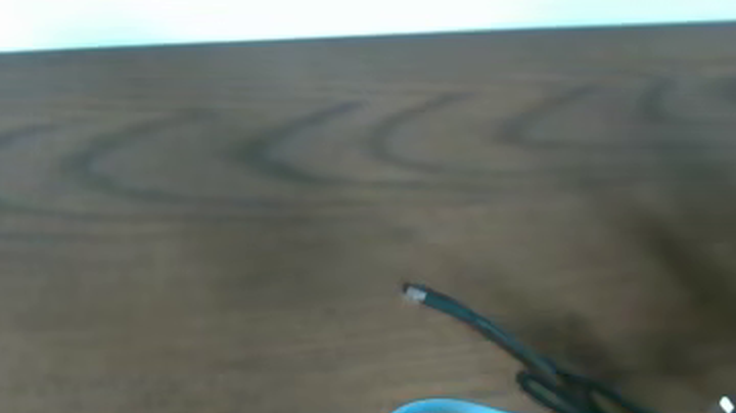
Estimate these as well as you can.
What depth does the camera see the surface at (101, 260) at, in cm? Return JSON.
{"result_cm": 40.4}
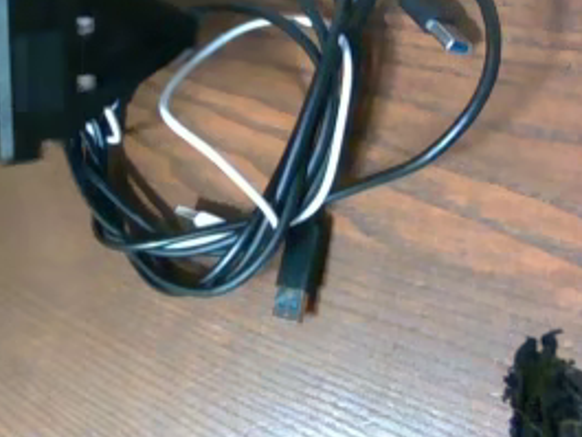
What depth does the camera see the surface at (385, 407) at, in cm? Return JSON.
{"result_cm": 27.1}
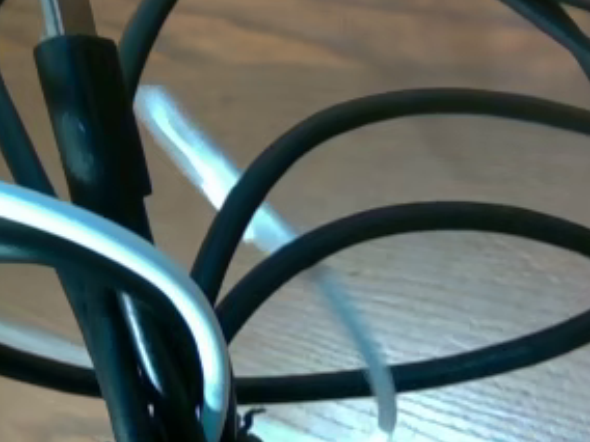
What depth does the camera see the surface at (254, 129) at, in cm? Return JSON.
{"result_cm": 30.2}
